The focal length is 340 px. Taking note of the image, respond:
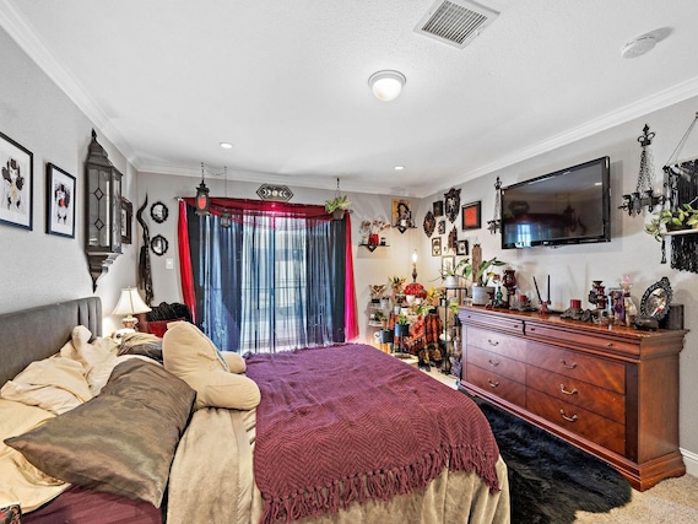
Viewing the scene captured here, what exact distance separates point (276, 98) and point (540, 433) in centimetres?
321

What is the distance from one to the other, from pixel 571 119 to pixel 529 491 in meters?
2.73

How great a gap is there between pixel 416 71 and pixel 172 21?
4.31ft

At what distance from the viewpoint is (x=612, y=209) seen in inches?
106

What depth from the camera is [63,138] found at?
221 centimetres

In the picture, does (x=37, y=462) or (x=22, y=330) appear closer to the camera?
(x=37, y=462)

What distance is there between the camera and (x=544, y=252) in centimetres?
332

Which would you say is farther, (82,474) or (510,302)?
(510,302)

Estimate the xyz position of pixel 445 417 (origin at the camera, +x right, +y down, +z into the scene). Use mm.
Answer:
(484, 773, 1697)

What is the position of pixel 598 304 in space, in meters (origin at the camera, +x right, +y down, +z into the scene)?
(1.97, 0.34, 2.66)

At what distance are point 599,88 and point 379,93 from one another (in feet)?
4.90

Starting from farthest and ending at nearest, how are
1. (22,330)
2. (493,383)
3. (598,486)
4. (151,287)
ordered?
(151,287), (493,383), (598,486), (22,330)

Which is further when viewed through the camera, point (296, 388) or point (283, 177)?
point (283, 177)

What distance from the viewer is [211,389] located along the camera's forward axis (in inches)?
68.8

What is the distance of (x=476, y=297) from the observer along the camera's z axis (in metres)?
3.68

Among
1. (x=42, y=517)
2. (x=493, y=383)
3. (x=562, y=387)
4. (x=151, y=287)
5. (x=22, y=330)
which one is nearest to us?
(x=42, y=517)

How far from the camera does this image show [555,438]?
8.48 ft

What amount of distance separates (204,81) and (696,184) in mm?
3255

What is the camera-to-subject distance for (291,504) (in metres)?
1.32

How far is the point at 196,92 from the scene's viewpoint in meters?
2.35

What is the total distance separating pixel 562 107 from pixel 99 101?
3.35 meters

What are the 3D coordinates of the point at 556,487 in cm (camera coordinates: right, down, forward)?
(126, 137, 205)

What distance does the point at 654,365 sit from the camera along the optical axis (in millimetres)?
2164
